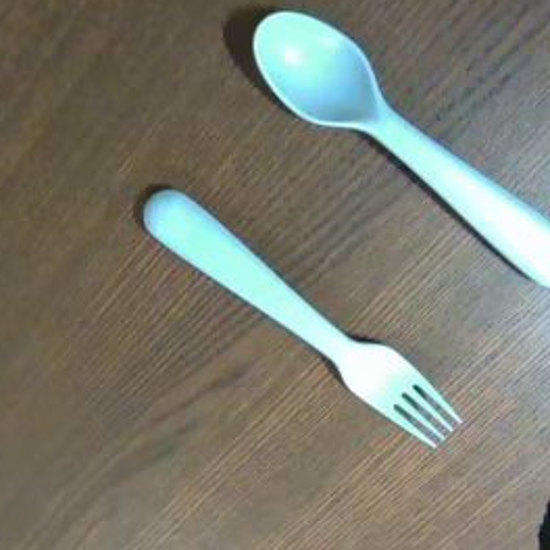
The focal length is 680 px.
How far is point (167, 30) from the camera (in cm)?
26.8
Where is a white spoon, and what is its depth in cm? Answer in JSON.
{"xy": [313, 63], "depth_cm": 25.7}
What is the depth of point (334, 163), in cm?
27.5
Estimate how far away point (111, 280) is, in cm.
29.8
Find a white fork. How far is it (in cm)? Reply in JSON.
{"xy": [378, 371], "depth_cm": 29.2}
